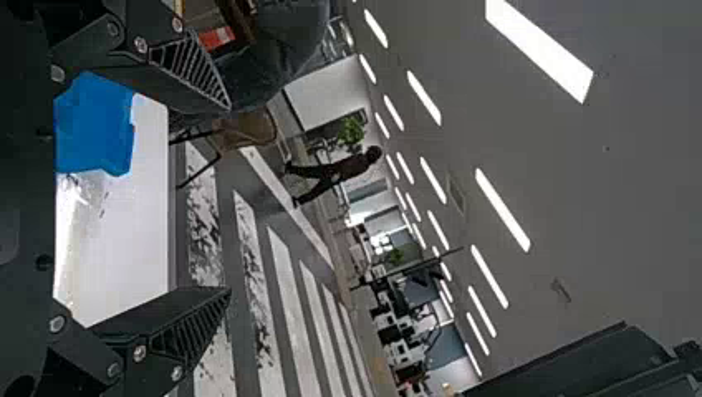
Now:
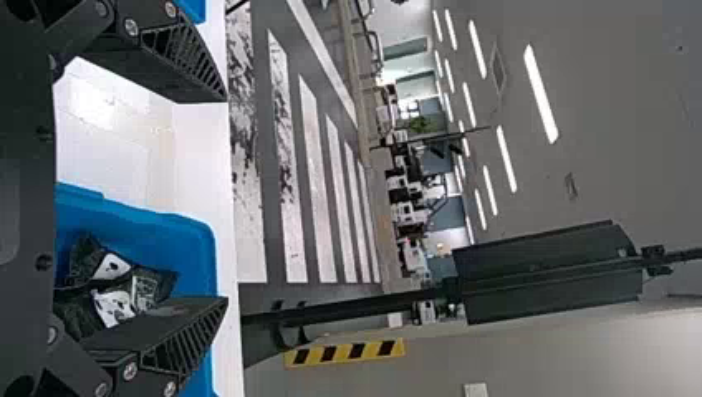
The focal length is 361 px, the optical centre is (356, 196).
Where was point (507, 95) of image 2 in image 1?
[470, 215]
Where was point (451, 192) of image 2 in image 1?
[442, 321]
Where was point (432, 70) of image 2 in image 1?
[396, 204]
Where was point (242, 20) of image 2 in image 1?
[206, 185]
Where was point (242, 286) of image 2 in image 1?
out of view
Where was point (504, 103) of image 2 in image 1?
[469, 223]
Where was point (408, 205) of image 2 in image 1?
[401, 344]
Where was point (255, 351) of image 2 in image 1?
out of view
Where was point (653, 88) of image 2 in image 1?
[600, 185]
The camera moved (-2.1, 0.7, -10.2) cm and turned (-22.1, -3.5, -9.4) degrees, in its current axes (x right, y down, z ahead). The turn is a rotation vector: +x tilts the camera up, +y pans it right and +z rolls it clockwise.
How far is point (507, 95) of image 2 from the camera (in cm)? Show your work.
Same point in image 1: (470, 215)
Lens distortion: small
Without the rotation = (470, 215) rotated by (22.1, 3.5, 9.4) degrees = (508, 93)
Parallax in y = 93 - 95 = -2 px, too small to triangulate
Depth ≈ 580.7 cm
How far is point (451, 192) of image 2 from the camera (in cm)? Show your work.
Same point in image 1: (442, 321)
Lens distortion: small
Without the rotation = (442, 321) rotated by (22.1, 3.5, 9.4) degrees = (450, 192)
Parallax in x = 450 - 451 = -1 px, too small to triangulate
Depth ≈ 769.4 cm
